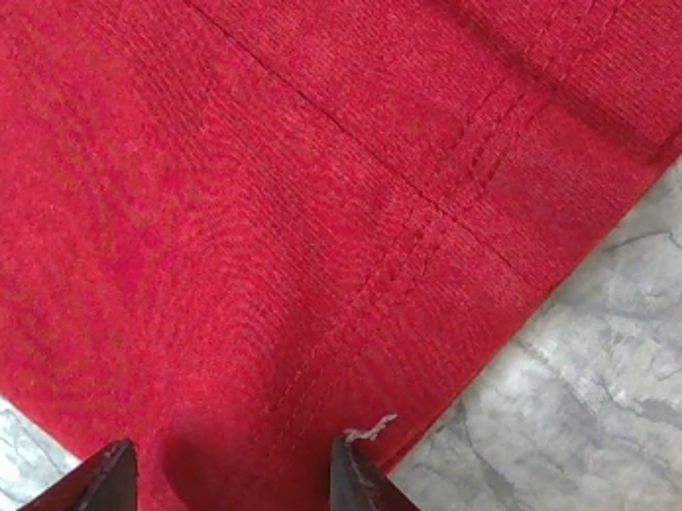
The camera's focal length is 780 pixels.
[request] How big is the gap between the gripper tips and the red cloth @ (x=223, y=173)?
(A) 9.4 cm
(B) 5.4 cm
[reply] B
